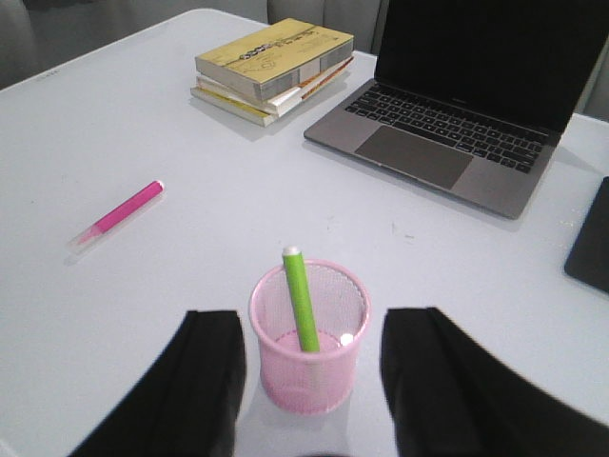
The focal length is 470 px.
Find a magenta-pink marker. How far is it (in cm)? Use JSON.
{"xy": [86, 240], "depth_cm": 51.7}
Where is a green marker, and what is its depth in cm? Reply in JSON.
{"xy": [292, 256], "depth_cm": 35.2}
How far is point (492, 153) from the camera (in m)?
0.63
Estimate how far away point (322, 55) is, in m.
0.71
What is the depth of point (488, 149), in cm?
63.8
